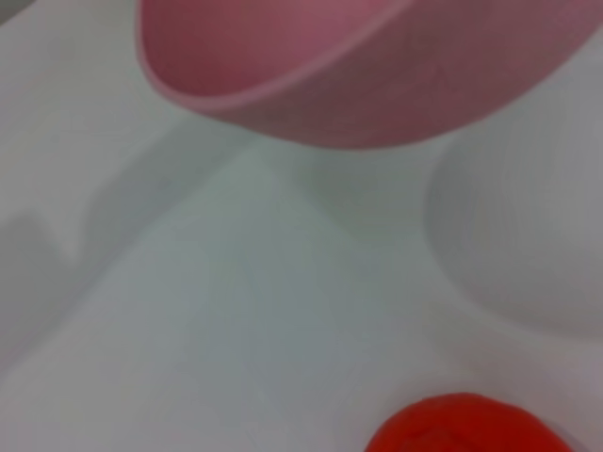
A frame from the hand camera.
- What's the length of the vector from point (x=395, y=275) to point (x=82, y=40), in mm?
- Roughly 385 mm
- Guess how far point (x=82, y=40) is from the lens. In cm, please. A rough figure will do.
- Roughly 50 cm
